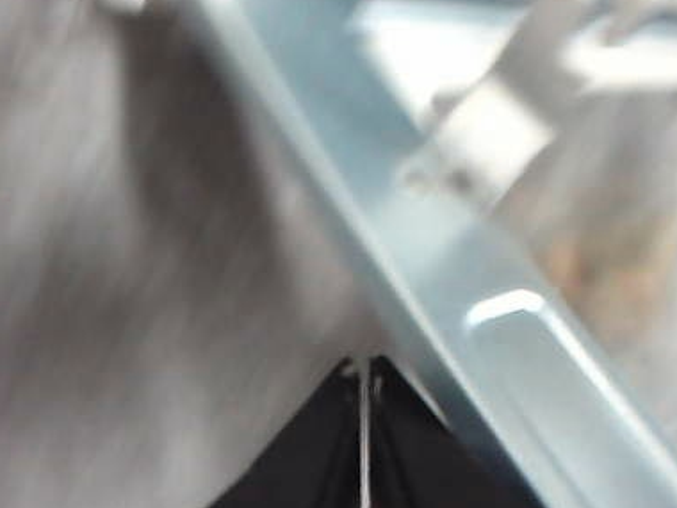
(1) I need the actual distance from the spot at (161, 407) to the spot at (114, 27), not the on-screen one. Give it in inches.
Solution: approx 3.2 inches
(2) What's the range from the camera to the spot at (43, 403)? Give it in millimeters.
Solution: Depth: 152 millimeters.
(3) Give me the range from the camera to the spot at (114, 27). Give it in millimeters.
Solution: Around 174 millimeters.
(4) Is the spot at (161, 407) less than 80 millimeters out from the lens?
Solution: No.
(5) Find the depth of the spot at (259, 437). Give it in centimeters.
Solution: It's roughly 18.2 centimeters from the lens.
